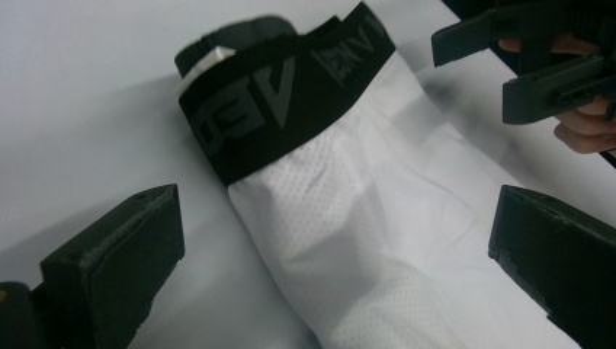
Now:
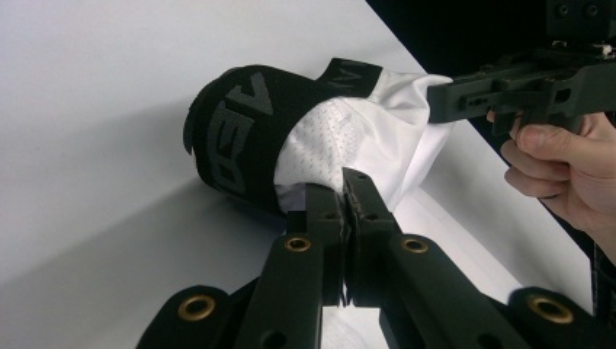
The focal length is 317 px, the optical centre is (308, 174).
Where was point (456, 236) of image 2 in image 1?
hidden
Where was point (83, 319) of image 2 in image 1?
out of view
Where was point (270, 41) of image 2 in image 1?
hidden
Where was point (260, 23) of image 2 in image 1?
hidden
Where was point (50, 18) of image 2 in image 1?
[143, 55]
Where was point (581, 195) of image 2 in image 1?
out of view
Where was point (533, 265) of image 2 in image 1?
out of view
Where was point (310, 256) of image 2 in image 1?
on the gripper
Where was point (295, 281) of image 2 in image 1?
on the gripper
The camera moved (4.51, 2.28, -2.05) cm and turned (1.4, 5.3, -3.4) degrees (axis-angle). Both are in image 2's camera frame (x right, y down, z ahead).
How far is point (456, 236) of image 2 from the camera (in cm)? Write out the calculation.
Same point in image 1: hidden, so can't triangulate
Estimated depth ≈ 26.1 cm
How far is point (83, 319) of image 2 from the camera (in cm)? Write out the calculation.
Same point in image 1: out of view, so can't triangulate
Estimated depth ≈ 10.8 cm
